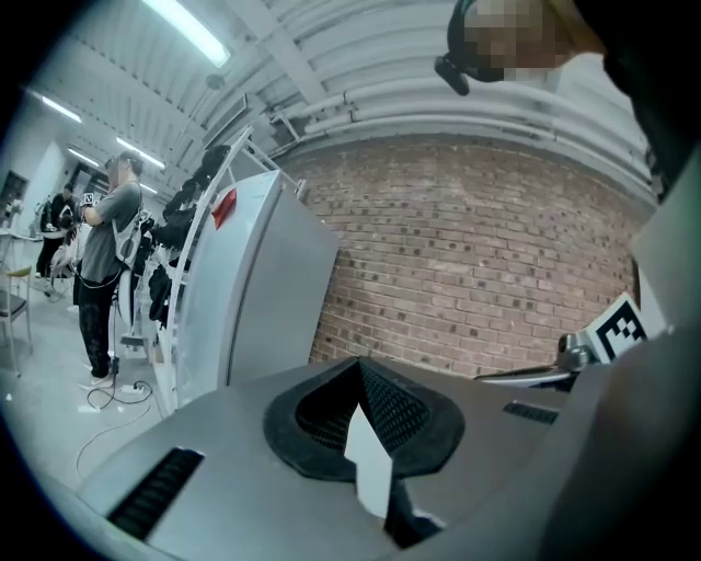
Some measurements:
When the point at (306, 135) and the point at (296, 255) are compared by camera distance, the farther is the point at (306, 135).
Relative to the camera, the point at (391, 410) sits at a depth of 0.071 metres.
Between the point at (381, 381) and the point at (257, 186), the object deeper in the scene is the point at (257, 186).
Of the point at (411, 162) and the point at (467, 253), the one farther from the camera is the point at (411, 162).
The point at (296, 255) and the point at (391, 410) sit about 0.647 metres from each other.
